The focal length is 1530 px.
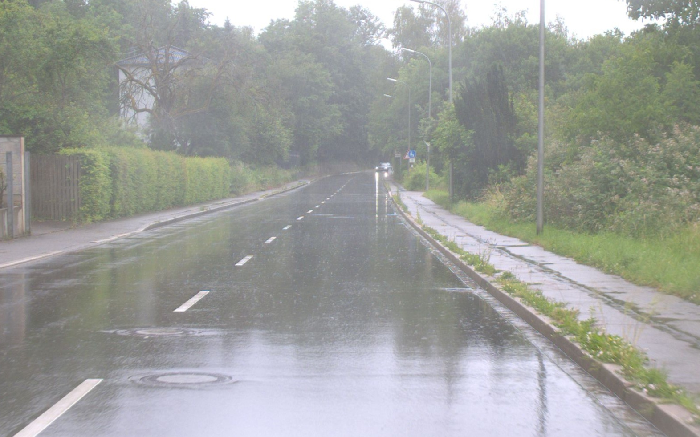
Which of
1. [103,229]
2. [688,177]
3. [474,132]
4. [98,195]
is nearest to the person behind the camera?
[688,177]

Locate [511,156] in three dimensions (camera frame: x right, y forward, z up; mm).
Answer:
(6246, 58932, 2365)

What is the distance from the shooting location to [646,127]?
3193cm

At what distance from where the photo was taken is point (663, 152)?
3096 centimetres

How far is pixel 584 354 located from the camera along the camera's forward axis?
42.0ft

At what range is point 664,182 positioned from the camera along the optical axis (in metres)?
30.5

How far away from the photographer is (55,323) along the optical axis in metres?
44.9

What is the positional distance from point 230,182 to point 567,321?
6498cm

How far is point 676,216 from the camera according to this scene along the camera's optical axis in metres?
28.6

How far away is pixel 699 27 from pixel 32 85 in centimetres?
2108

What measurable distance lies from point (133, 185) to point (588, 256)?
82.5ft

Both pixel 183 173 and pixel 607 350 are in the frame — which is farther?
pixel 183 173

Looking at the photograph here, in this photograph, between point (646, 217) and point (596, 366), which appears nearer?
point (596, 366)

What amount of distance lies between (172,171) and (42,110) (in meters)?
12.6

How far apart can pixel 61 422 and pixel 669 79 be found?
103ft

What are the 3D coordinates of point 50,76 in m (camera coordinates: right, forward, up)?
(-9.26, 47.04, 4.35)

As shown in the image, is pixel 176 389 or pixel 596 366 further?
pixel 596 366

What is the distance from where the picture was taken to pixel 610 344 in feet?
39.6

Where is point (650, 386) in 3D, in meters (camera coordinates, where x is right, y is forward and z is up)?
(2.04, 10.37, -1.13)

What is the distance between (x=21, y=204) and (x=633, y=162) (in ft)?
49.0

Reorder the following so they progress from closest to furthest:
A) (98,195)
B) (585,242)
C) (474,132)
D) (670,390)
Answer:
(670,390) → (585,242) → (98,195) → (474,132)

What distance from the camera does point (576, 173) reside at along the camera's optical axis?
1455 inches

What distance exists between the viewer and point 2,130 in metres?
44.7
